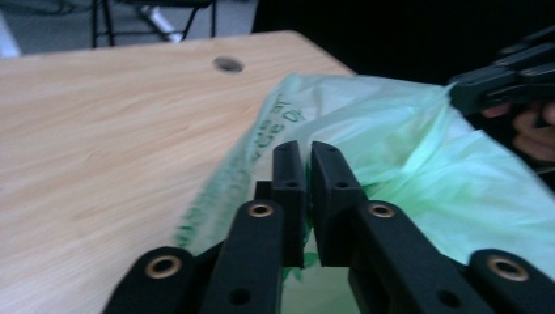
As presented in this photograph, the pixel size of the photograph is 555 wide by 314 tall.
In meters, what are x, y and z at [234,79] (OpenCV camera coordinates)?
(-0.067, -0.122, 0.444)

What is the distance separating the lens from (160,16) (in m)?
1.75

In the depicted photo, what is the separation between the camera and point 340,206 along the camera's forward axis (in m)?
0.08

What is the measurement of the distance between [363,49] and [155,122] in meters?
0.88

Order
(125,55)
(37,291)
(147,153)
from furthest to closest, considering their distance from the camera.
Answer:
(125,55) → (147,153) → (37,291)

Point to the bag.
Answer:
[393,131]

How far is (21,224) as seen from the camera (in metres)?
0.22

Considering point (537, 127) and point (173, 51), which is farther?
point (173, 51)

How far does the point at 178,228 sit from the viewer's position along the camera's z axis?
249 millimetres

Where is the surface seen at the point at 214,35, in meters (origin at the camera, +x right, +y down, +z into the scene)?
(-0.288, -0.549, 1.281)

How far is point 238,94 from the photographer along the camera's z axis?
1.369ft

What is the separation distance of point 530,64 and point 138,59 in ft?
1.44

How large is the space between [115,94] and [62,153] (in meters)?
0.11

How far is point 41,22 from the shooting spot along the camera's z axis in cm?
143.7

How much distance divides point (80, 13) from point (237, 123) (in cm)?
179.6

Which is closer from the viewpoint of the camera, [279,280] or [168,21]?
[279,280]

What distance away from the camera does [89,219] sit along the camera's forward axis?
0.767 feet

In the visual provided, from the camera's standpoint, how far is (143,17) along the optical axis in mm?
1744
